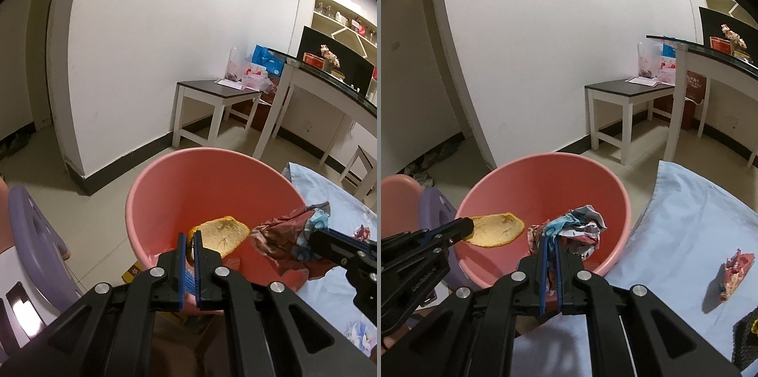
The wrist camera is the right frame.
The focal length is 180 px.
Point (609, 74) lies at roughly 100.9 cm from the camera.
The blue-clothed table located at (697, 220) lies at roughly 19.9 cm from the camera.
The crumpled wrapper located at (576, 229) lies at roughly 12.7 cm from the camera.
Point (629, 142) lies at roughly 96.8 cm from the camera.
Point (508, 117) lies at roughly 74.5 cm from the camera.
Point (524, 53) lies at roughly 61.5 cm from the camera.
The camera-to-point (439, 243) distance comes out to 10.5 cm.
